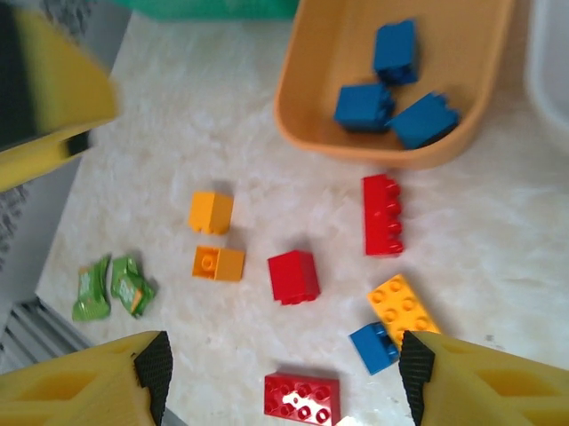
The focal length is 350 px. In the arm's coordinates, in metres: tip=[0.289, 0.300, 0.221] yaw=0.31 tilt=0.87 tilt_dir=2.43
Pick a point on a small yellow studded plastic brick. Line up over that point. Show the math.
Small yellow studded plastic brick: pixel (400, 310)
Going straight down, the gripper lands at: (424, 323)
Offset right in the image ≈ -0.016 m
Offset up in the image ≈ 0.009 m
Image right, in the arm's axes = (cos(yaw), sin(yaw)) = (cos(0.31), sin(0.31)) = (0.952, 0.305)
Image up, in the arm's axes = (-sin(yaw), cos(yaw)) = (-0.305, 0.952)
Move = offset right × image right + offset up × image up = -0.016 × (0.952, 0.305) + 0.009 × (-0.305, 0.952) = (-0.018, 0.004) m
New position = tip + move = (0.289, 0.300) + (-0.018, 0.004) = (0.271, 0.304) m
Distance to move = √((-0.018)² + 0.004²) = 0.018 m
Lined up already (within 0.02 m)? 0.018 < 0.02, so yes
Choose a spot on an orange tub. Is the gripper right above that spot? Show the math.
Orange tub: pixel (460, 35)
Going straight down, the gripper lands at: (424, 323)
Offset right in the image ≈ 0.052 m
Offset up in the image ≈ 0.232 m
Image right, in the arm's axes = (cos(yaw), sin(yaw)) = (cos(0.31), sin(0.31)) = (0.952, 0.305)
Image up, in the arm's axes = (-sin(yaw), cos(yaw)) = (-0.305, 0.952)
Move = offset right × image right + offset up × image up = 0.052 × (0.952, 0.305) + 0.232 × (-0.305, 0.952) = (-0.021, 0.237) m
New position = tip + move = (0.289, 0.300) + (-0.021, 0.237) = (0.268, 0.537) m
Distance to move = √((-0.021)² + 0.237²) = 0.238 m
Lined up (within 0.02 m)? 0.238 ≥ 0.02, so no
